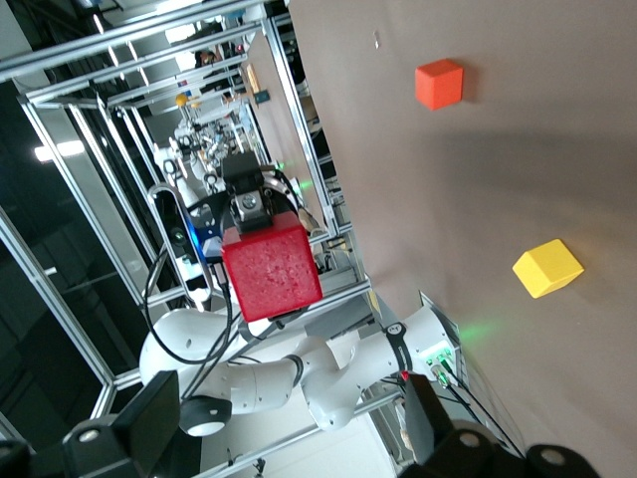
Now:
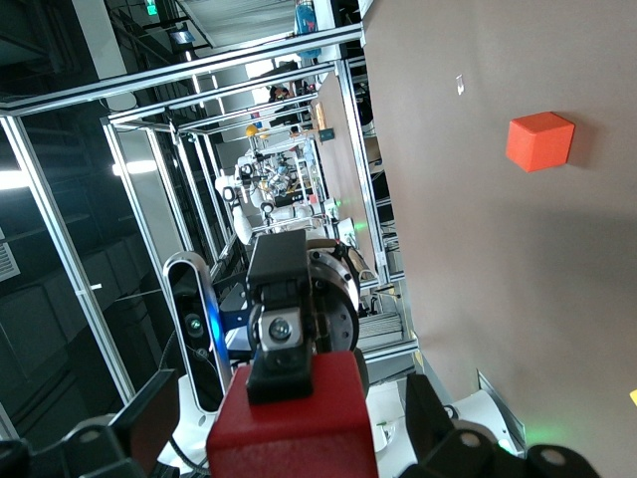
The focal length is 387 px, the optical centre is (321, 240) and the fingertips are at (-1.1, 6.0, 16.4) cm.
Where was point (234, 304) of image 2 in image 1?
[204, 222]
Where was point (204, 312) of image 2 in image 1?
[185, 225]
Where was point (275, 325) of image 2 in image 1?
[245, 199]
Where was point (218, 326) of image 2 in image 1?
[196, 237]
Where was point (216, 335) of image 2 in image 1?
[196, 243]
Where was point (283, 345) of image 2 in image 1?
[252, 210]
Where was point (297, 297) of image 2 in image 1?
[256, 185]
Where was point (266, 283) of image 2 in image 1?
[235, 180]
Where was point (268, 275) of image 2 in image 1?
[236, 174]
